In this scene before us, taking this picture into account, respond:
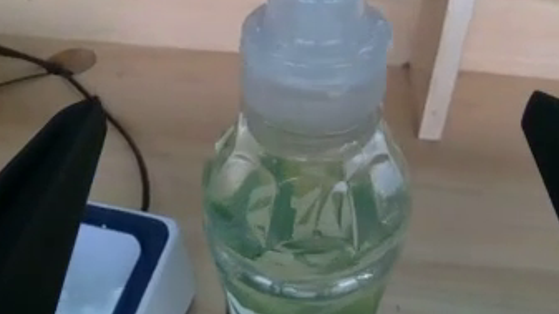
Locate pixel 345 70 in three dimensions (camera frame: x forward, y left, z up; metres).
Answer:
(0.128, -0.016, 0.021)

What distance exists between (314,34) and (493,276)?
10.72 inches

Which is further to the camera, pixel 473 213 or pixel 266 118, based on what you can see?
pixel 473 213

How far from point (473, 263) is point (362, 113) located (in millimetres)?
248

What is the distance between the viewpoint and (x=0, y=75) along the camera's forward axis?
49.9cm

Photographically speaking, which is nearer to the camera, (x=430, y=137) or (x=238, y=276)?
(x=238, y=276)

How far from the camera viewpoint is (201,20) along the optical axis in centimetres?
51.5

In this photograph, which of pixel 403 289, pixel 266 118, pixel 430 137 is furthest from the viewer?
pixel 430 137

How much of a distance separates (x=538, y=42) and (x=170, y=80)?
1.095 ft

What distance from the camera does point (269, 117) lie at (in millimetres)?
140

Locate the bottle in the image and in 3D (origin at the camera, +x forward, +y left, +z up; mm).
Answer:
(306, 250), at (154, -7, -26)

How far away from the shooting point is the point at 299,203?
5.97 inches

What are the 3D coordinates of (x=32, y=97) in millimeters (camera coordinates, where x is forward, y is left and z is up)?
(479, 220, 53)

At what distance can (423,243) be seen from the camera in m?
0.361

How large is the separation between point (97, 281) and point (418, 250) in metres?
0.203

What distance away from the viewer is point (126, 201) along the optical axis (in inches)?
15.36

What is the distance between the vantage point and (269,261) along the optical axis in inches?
6.15

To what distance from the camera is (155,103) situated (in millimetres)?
470
